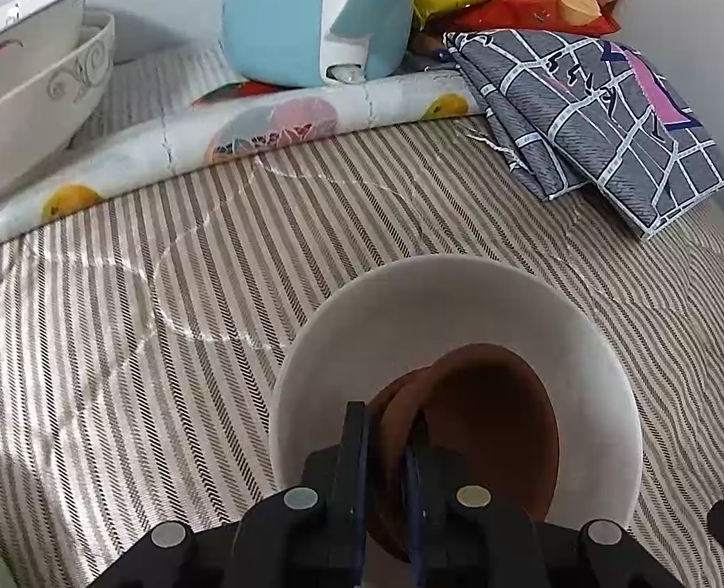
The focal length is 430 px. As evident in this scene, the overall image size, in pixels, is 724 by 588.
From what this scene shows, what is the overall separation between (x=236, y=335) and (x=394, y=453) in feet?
0.35

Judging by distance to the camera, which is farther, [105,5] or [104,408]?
[105,5]

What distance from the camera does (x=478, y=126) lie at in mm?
295

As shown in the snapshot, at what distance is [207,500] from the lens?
144mm

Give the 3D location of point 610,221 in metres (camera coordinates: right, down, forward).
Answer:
(0.178, -0.054, 0.267)

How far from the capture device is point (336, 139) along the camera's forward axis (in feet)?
0.86

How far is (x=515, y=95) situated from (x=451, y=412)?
0.685 feet

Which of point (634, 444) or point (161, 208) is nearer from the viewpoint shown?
point (634, 444)

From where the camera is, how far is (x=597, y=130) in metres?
0.23

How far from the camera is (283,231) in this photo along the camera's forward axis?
0.710ft

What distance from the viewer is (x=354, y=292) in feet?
0.44

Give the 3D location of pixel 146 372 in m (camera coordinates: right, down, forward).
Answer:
(-0.094, 0.033, 0.167)

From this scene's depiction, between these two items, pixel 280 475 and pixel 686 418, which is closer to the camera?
pixel 280 475

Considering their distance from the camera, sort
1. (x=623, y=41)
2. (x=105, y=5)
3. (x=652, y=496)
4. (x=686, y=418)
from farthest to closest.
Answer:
1. (x=623, y=41)
2. (x=105, y=5)
3. (x=686, y=418)
4. (x=652, y=496)

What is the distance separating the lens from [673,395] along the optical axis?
19.5cm

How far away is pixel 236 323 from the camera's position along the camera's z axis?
0.610 ft

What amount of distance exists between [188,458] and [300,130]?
185 mm

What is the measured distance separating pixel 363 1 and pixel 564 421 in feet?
0.74

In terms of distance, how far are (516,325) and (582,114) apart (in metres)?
0.17

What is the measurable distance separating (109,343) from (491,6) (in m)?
0.39

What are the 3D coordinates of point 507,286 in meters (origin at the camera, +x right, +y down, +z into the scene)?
(0.053, -0.003, 0.149)

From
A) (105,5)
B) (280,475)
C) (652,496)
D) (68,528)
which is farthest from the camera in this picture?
(105,5)

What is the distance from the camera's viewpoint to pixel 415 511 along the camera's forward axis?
0.07 meters
